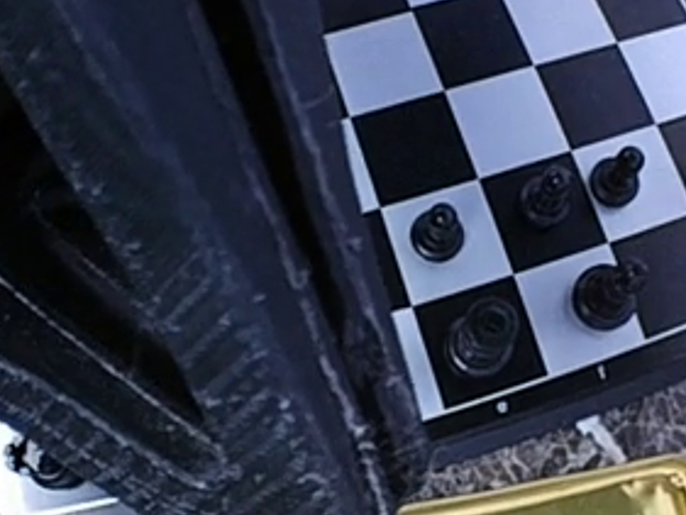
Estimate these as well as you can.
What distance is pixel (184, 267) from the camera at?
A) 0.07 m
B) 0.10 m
A) 0.07 m
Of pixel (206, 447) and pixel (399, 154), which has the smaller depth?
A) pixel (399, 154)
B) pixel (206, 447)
B) pixel (206, 447)
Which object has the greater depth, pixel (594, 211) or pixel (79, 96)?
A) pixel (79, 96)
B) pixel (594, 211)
B) pixel (594, 211)
